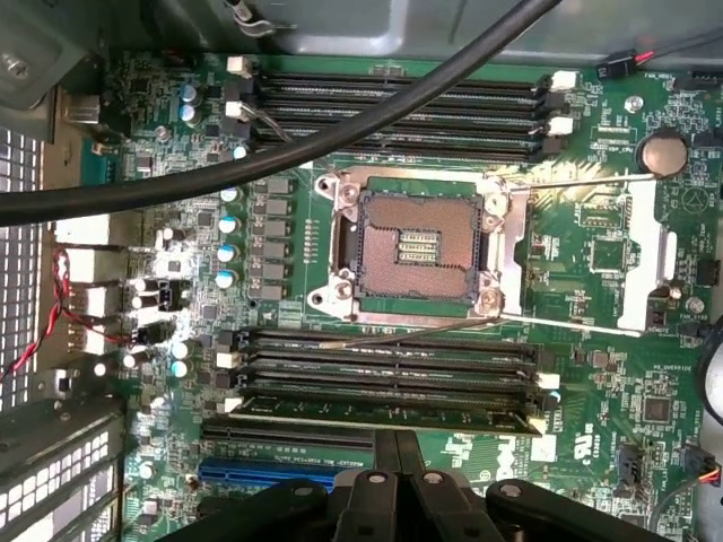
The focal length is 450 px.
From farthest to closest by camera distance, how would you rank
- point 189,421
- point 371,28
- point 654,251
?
point 189,421, point 371,28, point 654,251

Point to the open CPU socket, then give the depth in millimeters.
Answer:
(424, 243), 217 millimeters

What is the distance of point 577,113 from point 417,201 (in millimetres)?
88

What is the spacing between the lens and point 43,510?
172 millimetres

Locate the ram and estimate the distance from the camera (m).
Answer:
[384, 410], 0.209 m

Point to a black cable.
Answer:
(339, 141)

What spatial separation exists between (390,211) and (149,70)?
141mm

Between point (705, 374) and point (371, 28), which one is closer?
point (705, 374)

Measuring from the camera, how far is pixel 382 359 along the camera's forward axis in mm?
217

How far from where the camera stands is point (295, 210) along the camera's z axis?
0.722 ft

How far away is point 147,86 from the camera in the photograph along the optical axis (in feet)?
0.727

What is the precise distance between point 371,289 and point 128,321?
0.124 m

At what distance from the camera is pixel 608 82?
0.697ft

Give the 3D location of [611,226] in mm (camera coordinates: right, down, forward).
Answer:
(122, -24, 214)

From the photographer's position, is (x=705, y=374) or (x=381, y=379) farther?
(x=381, y=379)

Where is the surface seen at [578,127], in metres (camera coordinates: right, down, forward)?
(0.106, -0.072, 0.213)

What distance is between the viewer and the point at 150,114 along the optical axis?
0.222 m

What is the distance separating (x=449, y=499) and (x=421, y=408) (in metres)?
0.119

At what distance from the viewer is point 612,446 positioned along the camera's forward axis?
21.6 centimetres

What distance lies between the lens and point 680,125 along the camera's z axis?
0.211 metres
